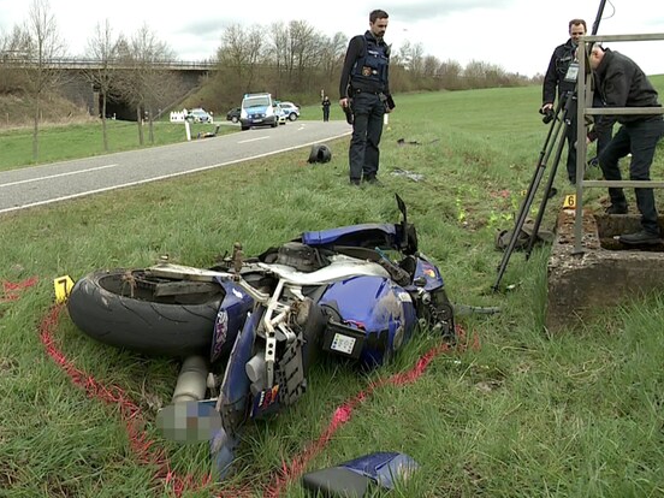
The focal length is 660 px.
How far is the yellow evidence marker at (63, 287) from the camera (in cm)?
396.3
